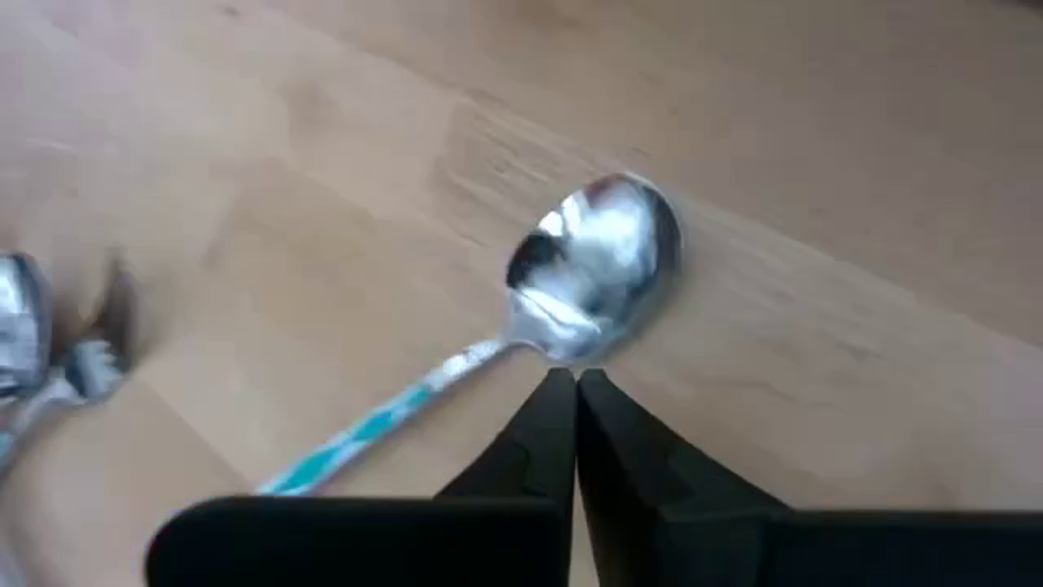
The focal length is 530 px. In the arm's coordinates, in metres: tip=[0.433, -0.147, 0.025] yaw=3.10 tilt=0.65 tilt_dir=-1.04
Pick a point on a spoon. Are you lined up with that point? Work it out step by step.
Spoon: pixel (561, 294)
Where the gripper would land if lowered vertically: (611, 386)
Offset right in the picture ≈ -0.010 m
Offset up in the picture ≈ 0.024 m
Picture right, in the arm's axes = (cos(yaw), sin(yaw)) = (cos(3.10), sin(3.10)) = (-0.999, 0.042)
Picture up, in the arm's axes = (-sin(yaw), cos(yaw)) = (-0.042, -0.999)
Move = offset right * picture right + offset up * picture up = -0.010 * (-0.999, 0.042) + 0.024 * (-0.042, -0.999) = (0.009, -0.024) m
New position = tip + move = (0.433, -0.147) + (0.009, -0.024) = (0.442, -0.171) m
Length of the move = sqrt(0.009^2 + (-0.024)^2) = 0.026 m
Lined up (within 0.02 m)? 0.026 >= 0.02, so no
